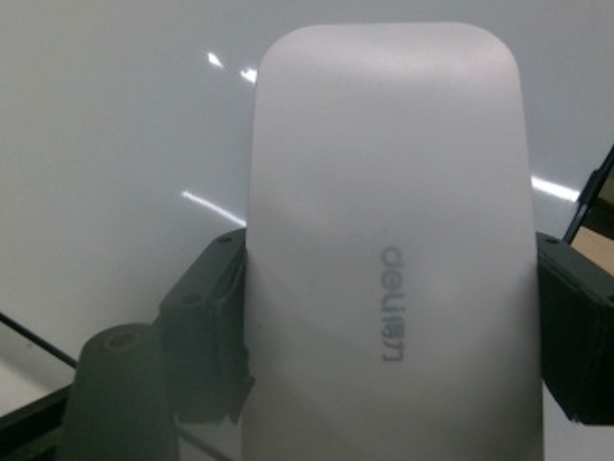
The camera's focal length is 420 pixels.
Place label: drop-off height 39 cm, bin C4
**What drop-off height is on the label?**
The drop-off height is 39 cm.

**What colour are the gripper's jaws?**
Dark grey or black

**Work out which of pixel column 526, row 45 and the eraser near column 390, row 250 is closer to the camera. Answer in a sentence.**
Comparing pixel column 526, row 45 and the eraser near column 390, row 250, the smaller distance from the camera belongs to the eraser near column 390, row 250.

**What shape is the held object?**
It is a rectangle with rounded corners.

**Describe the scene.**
A dark gripper holds a pale, smooth object with grey "deli" lettering between its jaws. Behind it is a glossy, light-coloured surface with bright streaks of reflected light. A dark edge and a tan area show at the right side.

